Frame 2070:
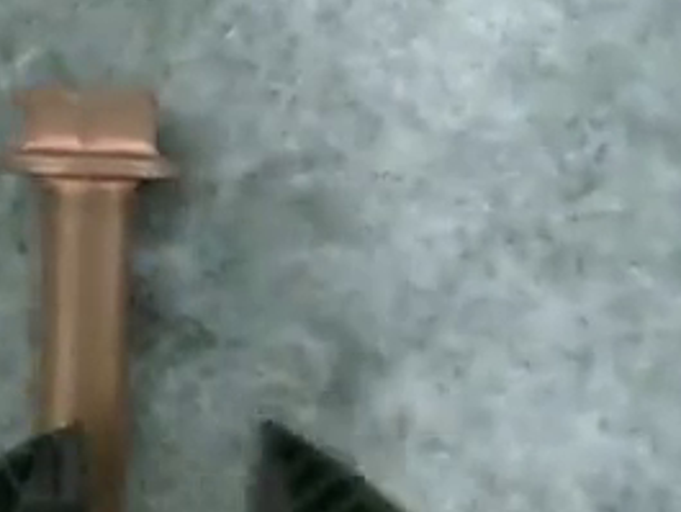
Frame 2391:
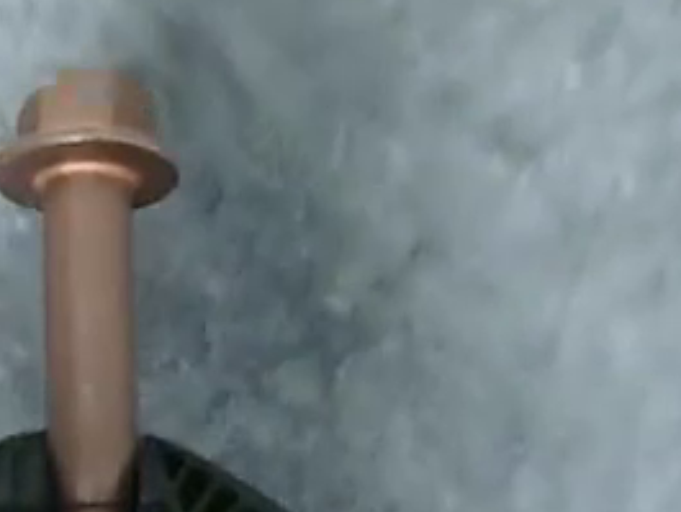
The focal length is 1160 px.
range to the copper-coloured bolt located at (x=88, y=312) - 11.6 cm
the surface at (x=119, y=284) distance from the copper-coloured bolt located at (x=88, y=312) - 0.5 cm
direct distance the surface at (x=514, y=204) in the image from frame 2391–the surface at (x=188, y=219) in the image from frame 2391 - 5.8 cm
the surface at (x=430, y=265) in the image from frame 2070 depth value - 13.5 cm
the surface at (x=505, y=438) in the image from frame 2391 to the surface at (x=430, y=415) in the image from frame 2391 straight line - 1.3 cm
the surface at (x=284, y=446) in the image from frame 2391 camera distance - 19.0 cm
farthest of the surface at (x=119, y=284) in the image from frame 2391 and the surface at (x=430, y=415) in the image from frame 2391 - the surface at (x=430, y=415) in the image from frame 2391
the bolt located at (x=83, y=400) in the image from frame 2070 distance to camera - 12.3 cm
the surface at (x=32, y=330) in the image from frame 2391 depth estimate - 18.1 cm
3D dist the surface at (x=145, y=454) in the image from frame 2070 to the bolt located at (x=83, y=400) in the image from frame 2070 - 1.2 cm
